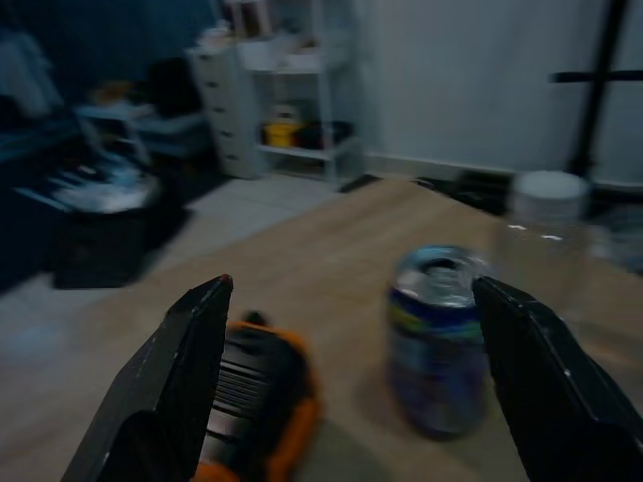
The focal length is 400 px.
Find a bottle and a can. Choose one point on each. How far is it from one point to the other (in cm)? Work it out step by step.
Bottle: at (541, 245), depth ~ 22.5 cm
Can: at (436, 346), depth ~ 18.9 cm
Difference across the image ~ 8.4 cm
Depth difference = 22.5 - 18.9 = 3.6 cm
Straight-line distance = sqrt(difference across the image**2 + depth difference**2) = sqrt(8.4**2 + 3.6**2) = 9.1 cm
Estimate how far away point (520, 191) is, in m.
0.233
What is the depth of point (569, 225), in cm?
21.6
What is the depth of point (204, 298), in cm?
8.8
